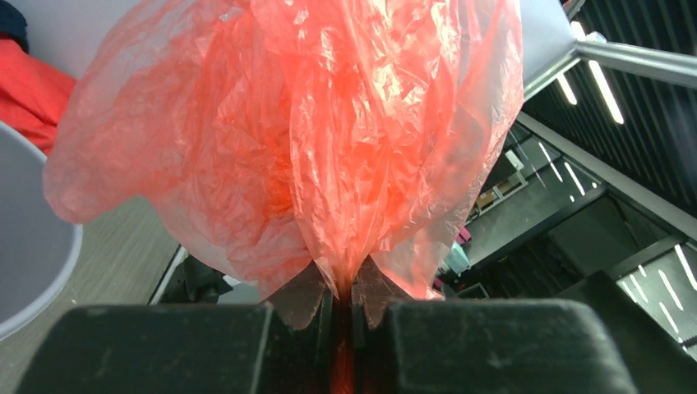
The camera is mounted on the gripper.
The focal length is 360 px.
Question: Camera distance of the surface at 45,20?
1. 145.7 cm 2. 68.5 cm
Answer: 2

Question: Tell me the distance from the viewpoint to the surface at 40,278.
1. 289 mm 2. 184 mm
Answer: 1

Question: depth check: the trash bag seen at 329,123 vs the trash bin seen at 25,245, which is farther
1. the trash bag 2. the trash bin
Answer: 2

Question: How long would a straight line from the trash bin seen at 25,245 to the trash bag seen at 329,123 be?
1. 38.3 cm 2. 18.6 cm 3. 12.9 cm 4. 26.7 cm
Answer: 1

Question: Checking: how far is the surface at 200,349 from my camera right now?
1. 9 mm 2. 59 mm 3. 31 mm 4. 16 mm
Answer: 3

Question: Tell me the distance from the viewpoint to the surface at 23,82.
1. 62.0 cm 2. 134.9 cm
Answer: 1

